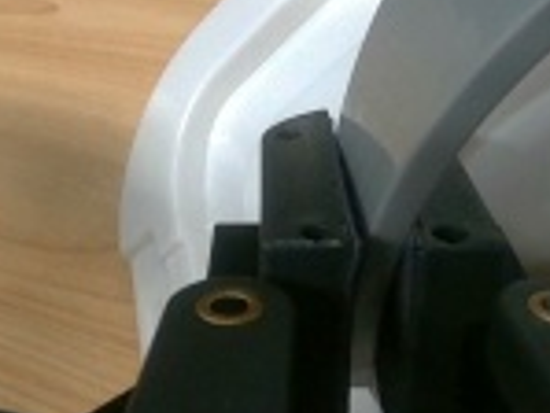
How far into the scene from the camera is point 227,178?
0.179m

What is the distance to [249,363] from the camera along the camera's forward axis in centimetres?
6.6

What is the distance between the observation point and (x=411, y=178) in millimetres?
76

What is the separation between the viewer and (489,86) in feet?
0.227

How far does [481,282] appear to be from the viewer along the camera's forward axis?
0.252 ft

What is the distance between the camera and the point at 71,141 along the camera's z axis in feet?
0.713

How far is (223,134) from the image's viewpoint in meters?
0.184

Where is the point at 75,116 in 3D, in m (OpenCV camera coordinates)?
(-0.055, -0.025, 0.222)

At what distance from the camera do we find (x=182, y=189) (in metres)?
0.179

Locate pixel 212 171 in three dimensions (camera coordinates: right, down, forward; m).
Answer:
(-0.014, -0.008, 0.182)

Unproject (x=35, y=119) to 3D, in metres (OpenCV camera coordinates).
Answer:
(-0.069, -0.025, 0.228)

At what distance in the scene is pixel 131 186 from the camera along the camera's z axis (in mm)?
188
